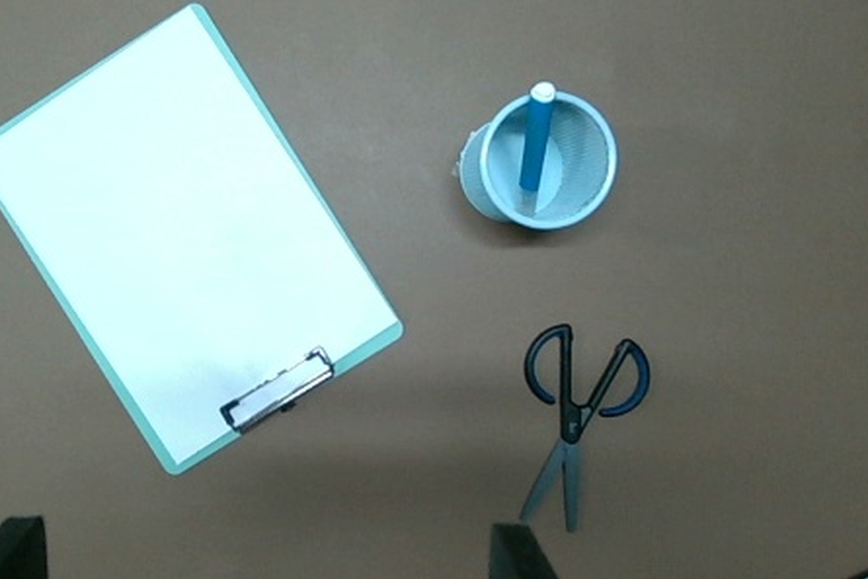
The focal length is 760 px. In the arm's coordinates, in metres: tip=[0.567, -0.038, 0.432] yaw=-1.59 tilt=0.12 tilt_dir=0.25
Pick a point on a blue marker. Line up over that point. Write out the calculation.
Blue marker: at (543, 92)
Where the gripper would land: (323, 341)
Gap right in the image ≈ 0.143 m
Gap up in the image ≈ 0.167 m
Image right, in the arm's axes = (cos(yaw), sin(yaw)) = (cos(-1.59), sin(-1.59)) = (-0.019, -1.000)
Image up, in the arm's axes = (-sin(yaw), cos(yaw)) = (1.000, -0.019)
Move = gap right × image right + gap up × image up = 0.143 × (-0.019, -1.000) + 0.167 × (1.000, -0.019) = (0.164, -0.146) m
Goal = tip + move = (0.567, -0.038) + (0.164, -0.146) = (0.731, -0.184) m
Distance to move = √(0.164² + (-0.146)²) = 0.220 m
Lined up before the move (within 0.02 m)? 0.220 ≥ 0.02, so no
